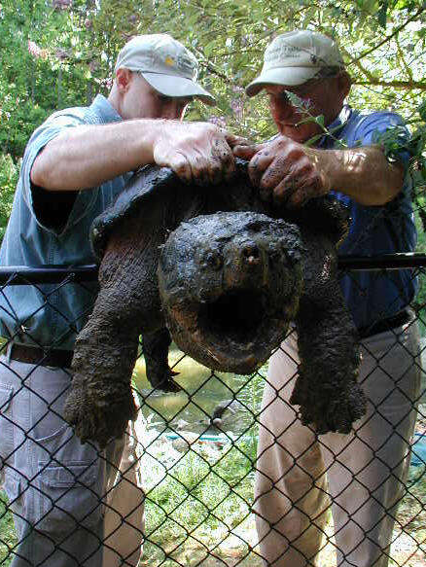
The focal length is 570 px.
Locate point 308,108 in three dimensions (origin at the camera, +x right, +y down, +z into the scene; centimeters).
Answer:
(32, -58, 190)

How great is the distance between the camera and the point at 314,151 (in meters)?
1.33

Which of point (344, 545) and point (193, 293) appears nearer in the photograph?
point (193, 293)

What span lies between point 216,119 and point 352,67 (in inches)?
34.0

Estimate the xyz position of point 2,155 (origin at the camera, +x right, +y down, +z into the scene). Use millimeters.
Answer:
(-4160, -2537, 11277)

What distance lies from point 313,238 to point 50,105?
12.2 metres

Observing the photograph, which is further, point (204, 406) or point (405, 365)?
point (204, 406)

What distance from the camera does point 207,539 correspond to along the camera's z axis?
3.11 metres

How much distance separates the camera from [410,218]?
1.96 meters

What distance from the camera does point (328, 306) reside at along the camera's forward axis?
4.26ft

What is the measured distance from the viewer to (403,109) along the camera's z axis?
2.71 meters

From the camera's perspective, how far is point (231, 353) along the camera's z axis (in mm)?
1018

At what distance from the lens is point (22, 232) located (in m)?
1.73

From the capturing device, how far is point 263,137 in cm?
306

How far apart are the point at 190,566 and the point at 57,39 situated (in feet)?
35.2

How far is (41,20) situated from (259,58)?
10536 mm

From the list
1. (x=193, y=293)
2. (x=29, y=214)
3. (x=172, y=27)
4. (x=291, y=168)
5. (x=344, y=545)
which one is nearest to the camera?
(x=193, y=293)

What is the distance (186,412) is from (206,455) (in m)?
1.65

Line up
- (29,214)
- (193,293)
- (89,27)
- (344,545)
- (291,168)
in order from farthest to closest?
(89,27)
(344,545)
(29,214)
(291,168)
(193,293)

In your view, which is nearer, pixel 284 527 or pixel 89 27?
pixel 284 527

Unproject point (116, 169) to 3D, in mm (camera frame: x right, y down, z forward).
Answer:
(-221, -259, 1300)

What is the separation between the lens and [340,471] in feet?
6.67

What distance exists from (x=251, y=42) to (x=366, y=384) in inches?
81.5
